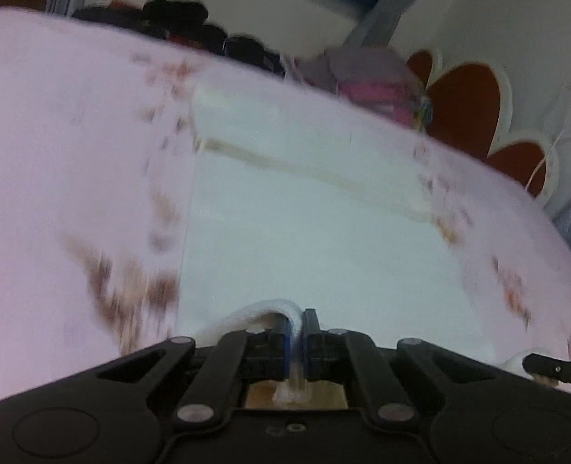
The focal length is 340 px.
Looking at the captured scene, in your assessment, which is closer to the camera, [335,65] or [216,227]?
[216,227]

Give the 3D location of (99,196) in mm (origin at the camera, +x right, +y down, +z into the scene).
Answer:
(-169, -32, 275)

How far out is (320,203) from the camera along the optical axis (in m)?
0.411

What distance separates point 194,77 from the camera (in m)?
0.508

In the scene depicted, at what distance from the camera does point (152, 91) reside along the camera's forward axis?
43.5cm

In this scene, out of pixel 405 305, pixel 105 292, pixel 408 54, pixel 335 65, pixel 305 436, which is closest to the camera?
pixel 305 436

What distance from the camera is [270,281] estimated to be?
11.56 inches

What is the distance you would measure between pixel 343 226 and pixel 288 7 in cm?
190.9

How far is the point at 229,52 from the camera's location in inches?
49.30

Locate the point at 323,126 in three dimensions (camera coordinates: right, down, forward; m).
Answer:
(0.066, -0.188, 0.583)

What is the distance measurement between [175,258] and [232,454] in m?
0.233

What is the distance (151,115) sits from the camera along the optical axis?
39.8 centimetres

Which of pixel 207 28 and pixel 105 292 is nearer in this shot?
pixel 105 292

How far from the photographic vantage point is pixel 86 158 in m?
0.299

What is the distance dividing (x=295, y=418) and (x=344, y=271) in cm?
28.8

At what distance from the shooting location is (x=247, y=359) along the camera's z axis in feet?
0.317

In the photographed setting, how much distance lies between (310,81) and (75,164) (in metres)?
1.599

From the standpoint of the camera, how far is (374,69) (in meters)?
1.603

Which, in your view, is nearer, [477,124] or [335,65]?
[477,124]

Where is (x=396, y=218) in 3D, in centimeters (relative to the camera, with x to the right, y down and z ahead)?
(15.7, -1.9, 46.5)

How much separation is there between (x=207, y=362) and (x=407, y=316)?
0.295m

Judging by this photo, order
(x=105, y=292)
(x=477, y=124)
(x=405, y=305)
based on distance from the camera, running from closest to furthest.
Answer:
(x=105, y=292), (x=405, y=305), (x=477, y=124)

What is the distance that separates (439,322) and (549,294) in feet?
1.461
